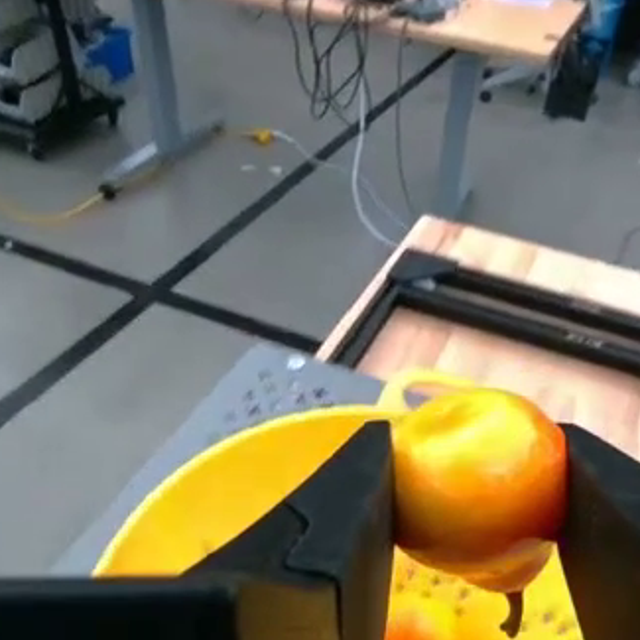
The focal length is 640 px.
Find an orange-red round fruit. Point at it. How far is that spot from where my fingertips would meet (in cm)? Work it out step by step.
Where the fingertips would meet: at (476, 457), depth ≈ 11.0 cm
Orange-red round fruit: at (479, 442), depth ≈ 8.6 cm
Ahead = object depth − fingertip depth = 8.6 − 11.0 = -2.4 cm
Right of the fingertips ≈ -0.2 cm
Down from the fingertips ≈ -0.6 cm
Straight-line distance = √(ahead² + right² + down²) = √((-2.4)² + (-0.2)² + (-0.6)²) = 2.5 cm
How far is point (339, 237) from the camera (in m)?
2.290
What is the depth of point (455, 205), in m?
2.374
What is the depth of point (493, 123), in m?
3.203
